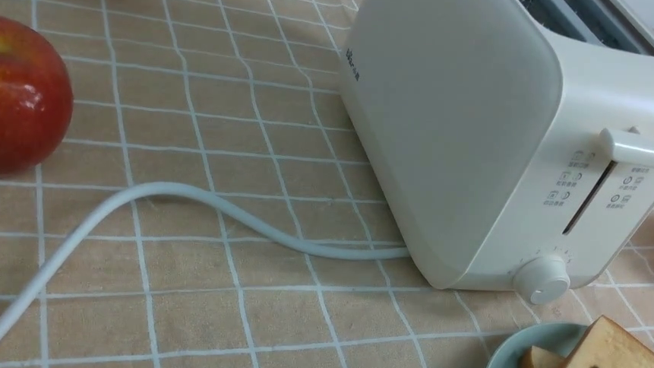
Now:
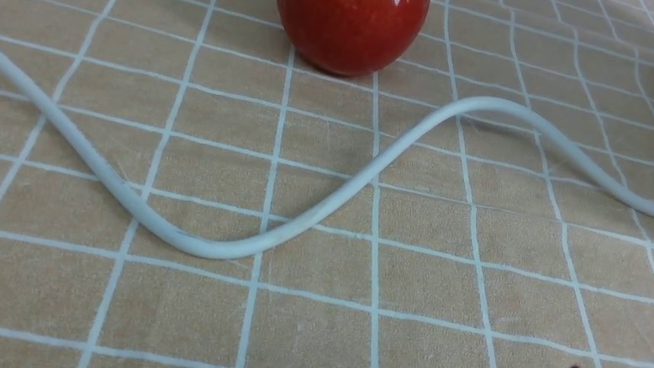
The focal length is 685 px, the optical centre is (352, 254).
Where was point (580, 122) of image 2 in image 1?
[257, 170]
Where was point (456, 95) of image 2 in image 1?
[129, 169]
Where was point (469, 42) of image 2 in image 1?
[143, 100]
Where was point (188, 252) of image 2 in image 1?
out of view
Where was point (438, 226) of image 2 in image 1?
[114, 326]
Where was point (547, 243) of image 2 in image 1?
[225, 313]
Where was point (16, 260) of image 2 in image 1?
out of view
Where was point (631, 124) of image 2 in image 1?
[306, 161]
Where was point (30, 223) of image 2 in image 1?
out of view
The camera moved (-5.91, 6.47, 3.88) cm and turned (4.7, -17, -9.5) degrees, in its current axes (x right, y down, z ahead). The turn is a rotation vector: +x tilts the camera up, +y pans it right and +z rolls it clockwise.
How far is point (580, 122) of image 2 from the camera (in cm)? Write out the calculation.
Match in image 1: (257, 170)
Lens distortion: small
Corrected for the turn = (257, 170) rotated by (-4.7, 17, 9.5) degrees = (471, 229)
Disparity in x = 471 − 580 = -109 px
Pixels from centre = 471 − 352 = 119 px
Depth = (focal length × move right − pixels from centre × move ahead) ÷ disparity = (685 × (-5.91) − 119 × 3.88) ÷ (-109) = (-4048.35 − 461.72) ÷ (-109) = -4510.07 ÷ (-109) = 41.4 cm
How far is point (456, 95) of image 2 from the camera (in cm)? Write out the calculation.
Match in image 1: (129, 169)
Lens distortion: small
Corrected for the turn = (129, 169) rotated by (-4.7, 17, 9.5) degrees = (351, 211)
Disparity in y = 211 − 95 = 116 px
Pixels from centre = 211 − 254 = -43 px
Depth = (focal length × move down − pixels from centre × move ahead) ÷ disparity = (685 × 6.47 − (-43) × 3.88) ÷ 116 = (4431.95 − (-166.84)) ÷ 116 = 4598.79 ÷ 116 = 39.6 cm
